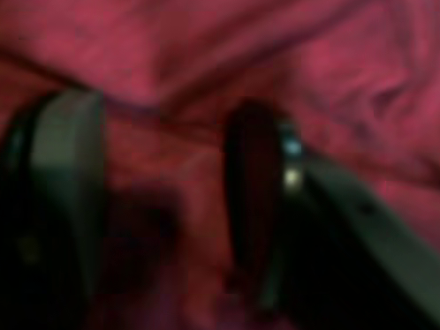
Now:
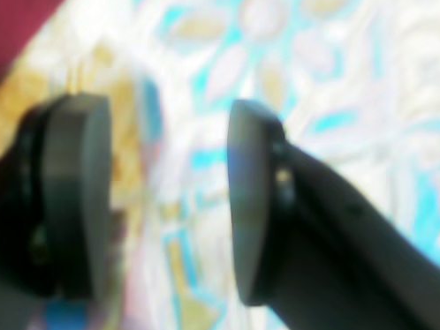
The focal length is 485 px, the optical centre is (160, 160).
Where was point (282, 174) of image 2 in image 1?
on the gripper
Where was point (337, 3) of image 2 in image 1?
out of view
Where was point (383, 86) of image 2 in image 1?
out of view
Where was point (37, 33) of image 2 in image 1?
out of view
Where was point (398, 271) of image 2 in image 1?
on the gripper
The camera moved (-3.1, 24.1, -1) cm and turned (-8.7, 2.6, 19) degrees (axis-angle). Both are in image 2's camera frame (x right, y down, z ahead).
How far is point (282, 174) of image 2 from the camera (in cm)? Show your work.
In image 1: it moves with the camera, so can't triangulate
Depth by eye ~ 8.4 cm
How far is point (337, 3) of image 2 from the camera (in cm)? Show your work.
In image 1: out of view, so can't triangulate
Depth by eye ~ 15.4 cm
